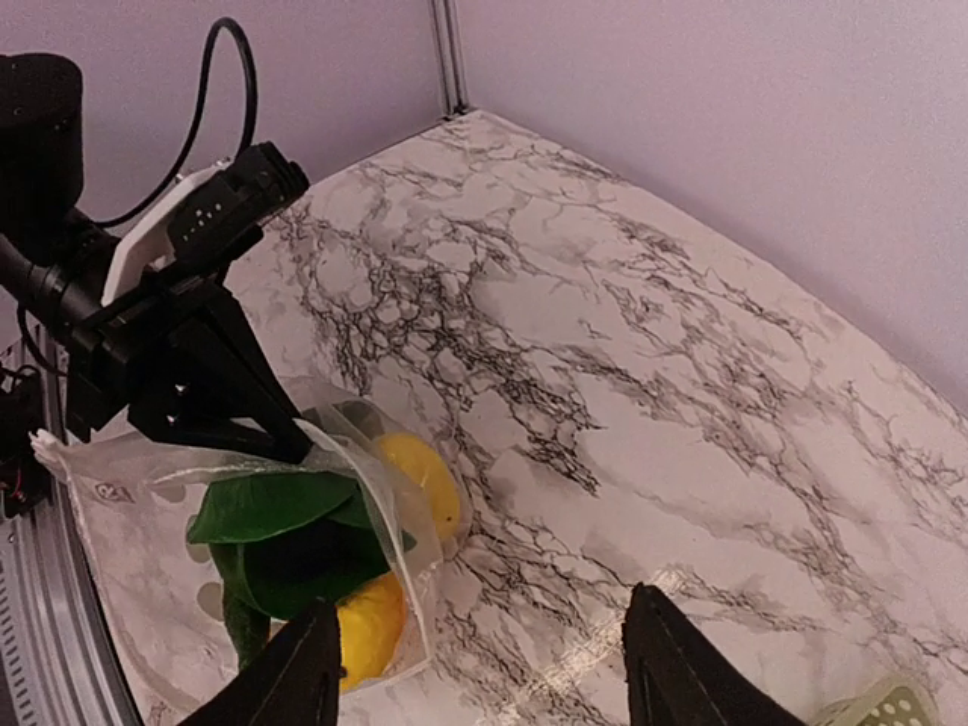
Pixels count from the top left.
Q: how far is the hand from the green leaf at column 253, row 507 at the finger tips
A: 145 mm
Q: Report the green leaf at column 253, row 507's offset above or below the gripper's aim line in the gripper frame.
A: 58 mm down
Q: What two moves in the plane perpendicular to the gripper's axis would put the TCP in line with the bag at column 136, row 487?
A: 169 mm left and 67 mm down
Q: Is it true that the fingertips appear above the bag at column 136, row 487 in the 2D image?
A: No
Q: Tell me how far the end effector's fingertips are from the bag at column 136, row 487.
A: 213 mm
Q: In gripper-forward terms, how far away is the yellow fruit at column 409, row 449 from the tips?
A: 198 mm
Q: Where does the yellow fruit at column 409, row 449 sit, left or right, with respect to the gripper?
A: Left
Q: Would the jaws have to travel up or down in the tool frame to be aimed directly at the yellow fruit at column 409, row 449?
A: Down
